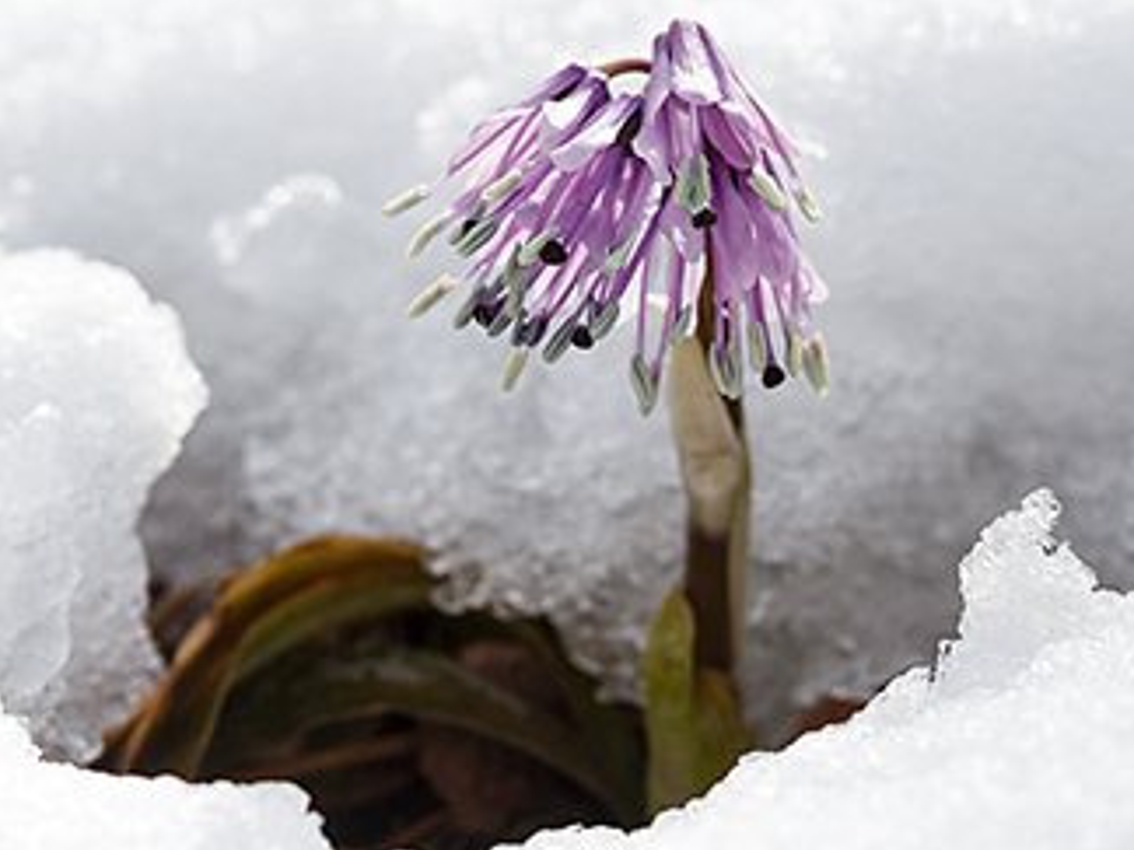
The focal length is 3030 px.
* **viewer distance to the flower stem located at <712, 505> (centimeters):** 29
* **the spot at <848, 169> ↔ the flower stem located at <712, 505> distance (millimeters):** 56
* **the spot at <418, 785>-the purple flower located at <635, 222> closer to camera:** purple flower located at <635, 222>
